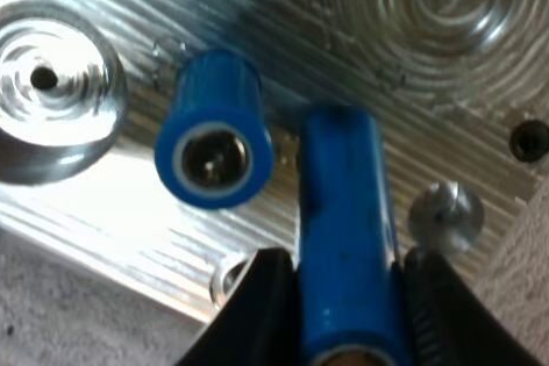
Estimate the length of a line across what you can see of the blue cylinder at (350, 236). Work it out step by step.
True size ≈ 1.5 cm
Edges: (300, 239), (395, 235)
Apparent size = √((395 - 300)² + (239 - 235)²) = 95 px
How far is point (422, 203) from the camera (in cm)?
16.4
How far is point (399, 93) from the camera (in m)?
0.157
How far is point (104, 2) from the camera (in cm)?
14.4
